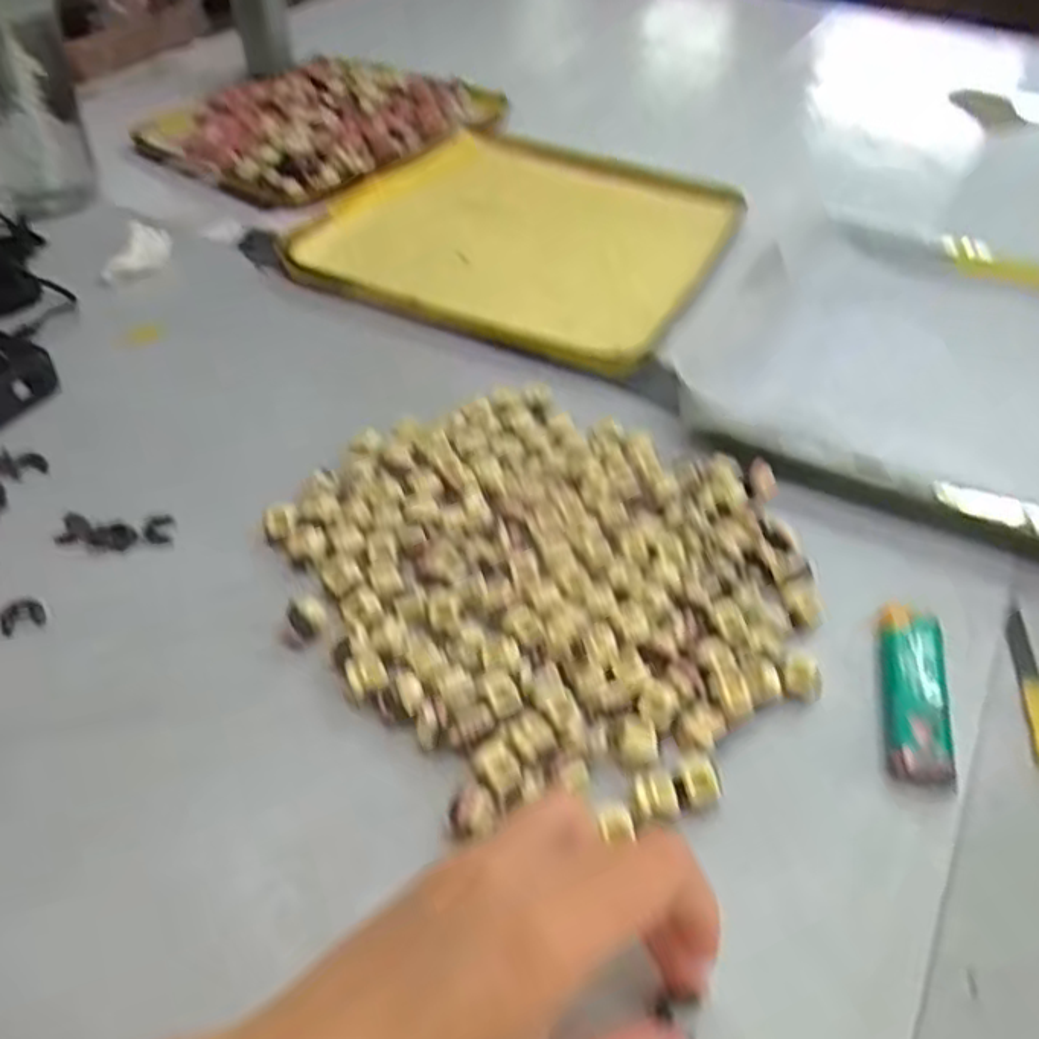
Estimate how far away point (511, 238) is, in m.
0.585
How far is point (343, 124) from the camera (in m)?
0.692
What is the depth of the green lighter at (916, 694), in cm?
34.5
